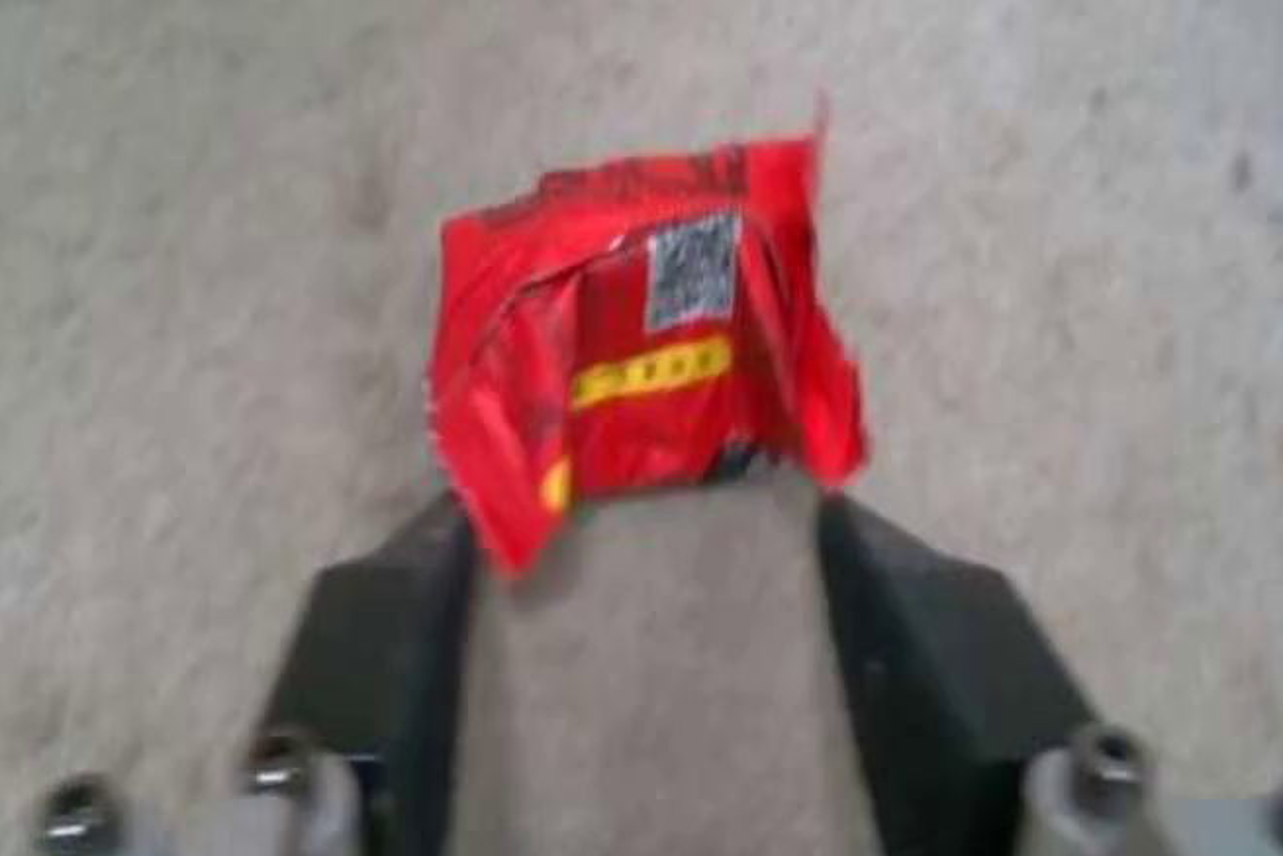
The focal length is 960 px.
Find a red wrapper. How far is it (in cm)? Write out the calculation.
Pixel: (637, 332)
Opposite edges: (429, 391), (828, 320)
Size in the image = √((828 − 429)² + (391 − 320)²) = 405 px
Real size ≈ 5.2 cm
Distance = focal length × real size / size in the image = 960 × 5.2 / 405 = 12.3 cm
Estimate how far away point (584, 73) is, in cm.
15.7
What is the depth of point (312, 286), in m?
0.140
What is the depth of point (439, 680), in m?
0.103
